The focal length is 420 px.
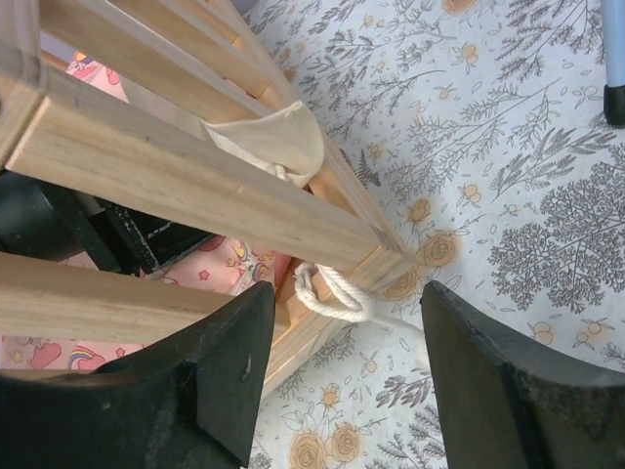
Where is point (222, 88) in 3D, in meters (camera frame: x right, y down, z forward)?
(-0.044, -0.072, 0.212)

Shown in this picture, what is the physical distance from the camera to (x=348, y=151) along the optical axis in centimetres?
41.9

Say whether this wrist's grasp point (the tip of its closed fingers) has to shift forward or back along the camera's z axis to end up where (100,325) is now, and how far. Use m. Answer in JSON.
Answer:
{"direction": "forward", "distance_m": 0.024}

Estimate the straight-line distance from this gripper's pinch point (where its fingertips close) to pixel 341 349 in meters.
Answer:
0.23

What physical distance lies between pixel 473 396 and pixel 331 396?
29.1cm

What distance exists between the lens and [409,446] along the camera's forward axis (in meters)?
0.30

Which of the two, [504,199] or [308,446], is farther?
[308,446]

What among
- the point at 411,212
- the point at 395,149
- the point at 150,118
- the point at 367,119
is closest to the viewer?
the point at 150,118

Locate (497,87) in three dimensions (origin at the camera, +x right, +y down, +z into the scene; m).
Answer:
(0.150, -0.119, 0.329)

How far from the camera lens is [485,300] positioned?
291 mm

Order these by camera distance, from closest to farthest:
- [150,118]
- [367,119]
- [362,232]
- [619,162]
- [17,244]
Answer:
[150,118], [362,232], [17,244], [619,162], [367,119]

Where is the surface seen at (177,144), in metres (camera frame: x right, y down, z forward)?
(-0.042, -0.028, 0.135)

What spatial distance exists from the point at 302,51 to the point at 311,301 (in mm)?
389

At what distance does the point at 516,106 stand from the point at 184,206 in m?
0.28

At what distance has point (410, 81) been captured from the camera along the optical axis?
39.1 centimetres

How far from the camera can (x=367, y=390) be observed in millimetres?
334

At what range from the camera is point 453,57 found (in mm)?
366

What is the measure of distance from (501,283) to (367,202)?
0.389 ft

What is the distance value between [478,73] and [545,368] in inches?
13.14

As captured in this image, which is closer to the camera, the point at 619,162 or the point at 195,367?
the point at 195,367

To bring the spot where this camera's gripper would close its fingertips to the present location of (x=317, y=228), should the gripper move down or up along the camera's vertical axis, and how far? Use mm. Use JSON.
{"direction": "up", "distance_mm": 23}

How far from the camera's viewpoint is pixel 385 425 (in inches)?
12.44

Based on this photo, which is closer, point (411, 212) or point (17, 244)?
point (17, 244)

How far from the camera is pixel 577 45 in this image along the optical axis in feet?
0.97

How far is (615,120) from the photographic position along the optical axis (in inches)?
10.07

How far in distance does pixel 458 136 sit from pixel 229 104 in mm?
206

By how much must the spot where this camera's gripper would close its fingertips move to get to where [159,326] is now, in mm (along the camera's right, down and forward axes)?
(-79, 20, 41)
